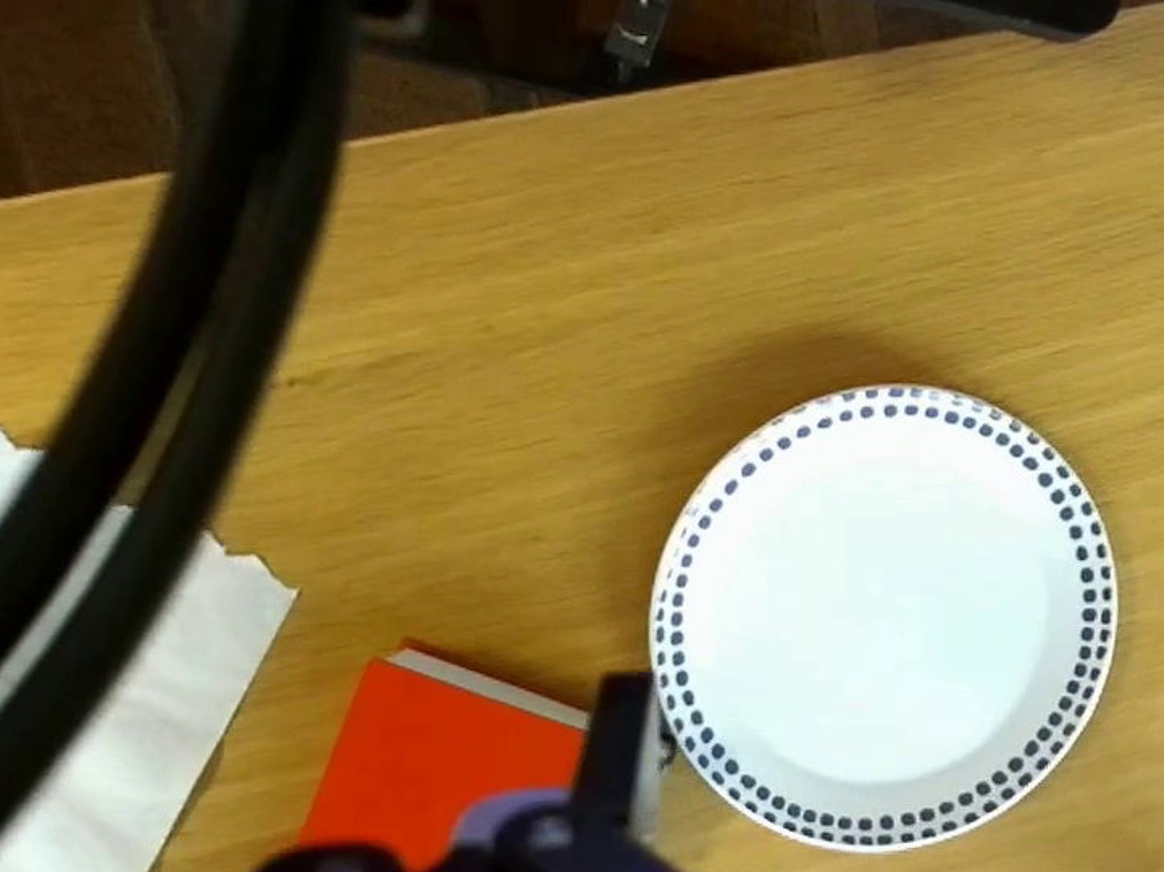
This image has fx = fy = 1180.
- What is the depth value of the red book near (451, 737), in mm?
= 600
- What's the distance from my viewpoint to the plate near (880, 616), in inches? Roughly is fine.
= 26
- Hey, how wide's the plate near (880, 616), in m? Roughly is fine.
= 0.26
